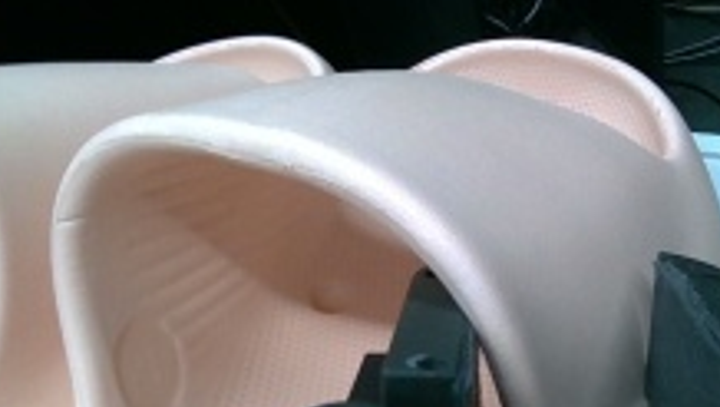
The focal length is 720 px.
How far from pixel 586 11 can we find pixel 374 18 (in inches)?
21.36

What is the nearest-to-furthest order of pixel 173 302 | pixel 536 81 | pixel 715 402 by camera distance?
1. pixel 715 402
2. pixel 173 302
3. pixel 536 81

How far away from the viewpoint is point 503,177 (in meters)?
0.097

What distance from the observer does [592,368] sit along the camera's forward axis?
87mm

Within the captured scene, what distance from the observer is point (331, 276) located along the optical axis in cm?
17.7

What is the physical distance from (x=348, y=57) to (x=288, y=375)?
1548 millimetres

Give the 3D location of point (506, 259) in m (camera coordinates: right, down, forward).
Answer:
(0.018, 0.007, 0.084)

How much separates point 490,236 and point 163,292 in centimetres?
6.9

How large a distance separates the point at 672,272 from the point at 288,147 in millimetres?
52

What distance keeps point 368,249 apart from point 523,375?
10.3 centimetres

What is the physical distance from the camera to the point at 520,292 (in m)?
0.083

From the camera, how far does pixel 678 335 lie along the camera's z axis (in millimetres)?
82

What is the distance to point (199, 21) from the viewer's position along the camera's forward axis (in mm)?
1483

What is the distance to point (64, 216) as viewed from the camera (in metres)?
0.111

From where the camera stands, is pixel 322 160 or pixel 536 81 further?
pixel 536 81

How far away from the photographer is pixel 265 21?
1.459 meters

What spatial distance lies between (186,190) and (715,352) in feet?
0.304

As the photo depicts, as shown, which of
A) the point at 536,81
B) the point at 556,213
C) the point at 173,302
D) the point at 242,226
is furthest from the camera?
the point at 536,81

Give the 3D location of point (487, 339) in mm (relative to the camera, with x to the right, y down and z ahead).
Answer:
(14, 15, 80)

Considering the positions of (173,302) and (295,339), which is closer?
(173,302)

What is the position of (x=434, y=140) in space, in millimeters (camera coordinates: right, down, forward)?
(10, -8, 98)

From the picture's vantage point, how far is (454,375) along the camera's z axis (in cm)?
7.1

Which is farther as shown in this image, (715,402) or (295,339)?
(295,339)
